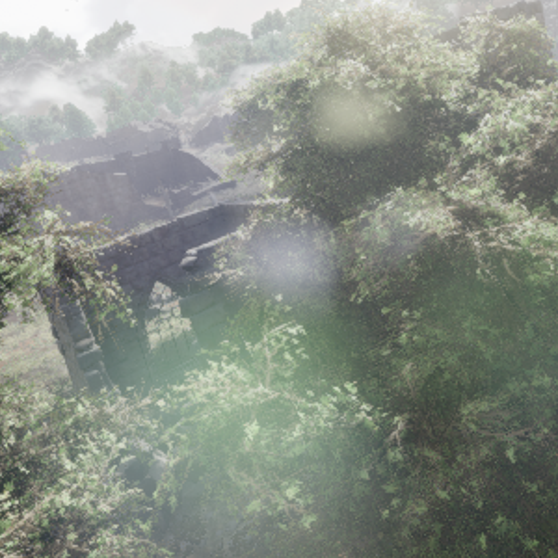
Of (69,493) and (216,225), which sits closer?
(69,493)

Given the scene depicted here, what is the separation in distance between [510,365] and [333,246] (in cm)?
267

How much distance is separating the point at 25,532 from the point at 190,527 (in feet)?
24.0

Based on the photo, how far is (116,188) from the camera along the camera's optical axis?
4717 cm

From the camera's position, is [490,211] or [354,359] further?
[354,359]

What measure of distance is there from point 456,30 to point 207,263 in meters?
15.0

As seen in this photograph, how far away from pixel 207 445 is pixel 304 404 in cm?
61

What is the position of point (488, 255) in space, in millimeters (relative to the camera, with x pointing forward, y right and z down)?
(3963, 1416, -172)

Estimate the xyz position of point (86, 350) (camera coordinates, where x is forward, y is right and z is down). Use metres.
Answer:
(15.56, -4.69, 1.61)

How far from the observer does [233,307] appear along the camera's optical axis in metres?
13.3

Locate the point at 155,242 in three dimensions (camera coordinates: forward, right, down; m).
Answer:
(18.04, -3.64, -1.20)

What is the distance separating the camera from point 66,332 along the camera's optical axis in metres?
15.9

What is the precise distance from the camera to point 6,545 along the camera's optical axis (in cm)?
552

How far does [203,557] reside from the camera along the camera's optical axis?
11.8 metres

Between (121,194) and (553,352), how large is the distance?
46667 mm

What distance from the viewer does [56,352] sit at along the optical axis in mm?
23146

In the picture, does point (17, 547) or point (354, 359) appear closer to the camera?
point (17, 547)

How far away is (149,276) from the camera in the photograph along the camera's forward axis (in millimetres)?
18060

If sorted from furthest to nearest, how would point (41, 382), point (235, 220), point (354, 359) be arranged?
point (41, 382) > point (235, 220) > point (354, 359)

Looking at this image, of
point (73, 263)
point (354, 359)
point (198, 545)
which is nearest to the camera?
point (73, 263)

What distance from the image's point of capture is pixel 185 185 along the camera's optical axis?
5402 cm

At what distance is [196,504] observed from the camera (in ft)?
42.0

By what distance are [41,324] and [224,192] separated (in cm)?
2658
